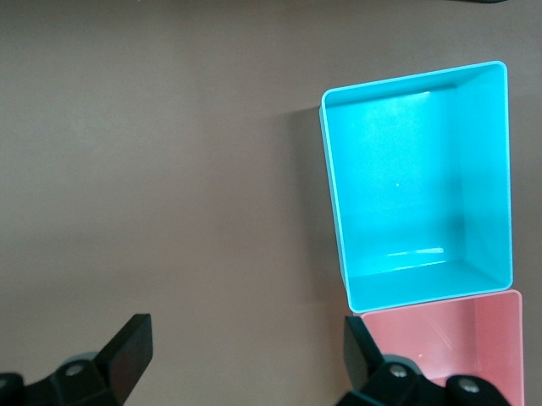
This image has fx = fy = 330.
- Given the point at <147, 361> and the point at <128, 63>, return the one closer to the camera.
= point at <147, 361>
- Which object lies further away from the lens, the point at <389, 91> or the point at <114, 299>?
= point at <114, 299>
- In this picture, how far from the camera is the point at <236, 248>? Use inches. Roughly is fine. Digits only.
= 22
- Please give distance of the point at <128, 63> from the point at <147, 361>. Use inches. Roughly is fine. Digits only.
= 20
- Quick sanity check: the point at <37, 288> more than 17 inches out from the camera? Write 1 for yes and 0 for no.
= 1
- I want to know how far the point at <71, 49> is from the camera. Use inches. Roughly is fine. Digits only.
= 20
